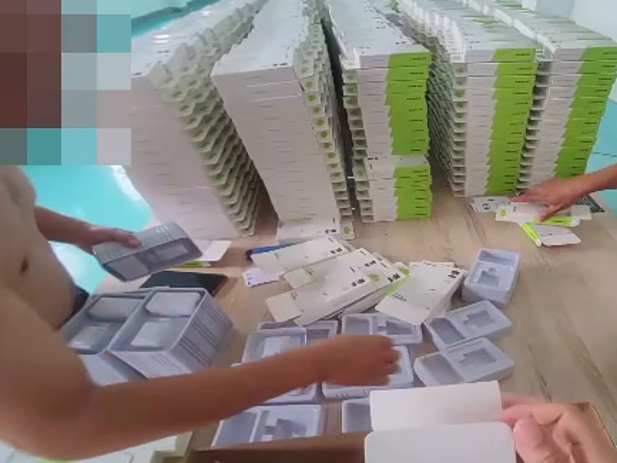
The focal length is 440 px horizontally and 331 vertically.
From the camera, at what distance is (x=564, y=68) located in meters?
0.85

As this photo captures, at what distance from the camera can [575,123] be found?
92.4cm

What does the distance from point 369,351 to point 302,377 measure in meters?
0.09

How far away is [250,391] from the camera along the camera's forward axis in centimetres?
50.8

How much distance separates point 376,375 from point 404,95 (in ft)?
2.49

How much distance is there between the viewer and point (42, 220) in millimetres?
885

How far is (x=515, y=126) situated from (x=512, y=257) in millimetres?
429

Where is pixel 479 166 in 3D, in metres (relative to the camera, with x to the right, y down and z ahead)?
(0.438, -0.224, 1.069)

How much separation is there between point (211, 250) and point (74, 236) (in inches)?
10.11

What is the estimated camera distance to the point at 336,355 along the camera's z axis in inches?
20.44

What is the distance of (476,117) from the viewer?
0.96 m

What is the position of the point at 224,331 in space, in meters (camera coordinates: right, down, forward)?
(-0.134, 0.234, 0.833)

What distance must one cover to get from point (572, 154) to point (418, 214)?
434 mm

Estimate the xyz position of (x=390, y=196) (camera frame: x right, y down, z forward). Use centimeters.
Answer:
(20.1, -11.1, 104.7)

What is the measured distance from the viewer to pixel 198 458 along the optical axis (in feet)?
1.60

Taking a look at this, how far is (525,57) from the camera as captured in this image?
0.86 metres

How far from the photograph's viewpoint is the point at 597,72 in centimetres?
84.6
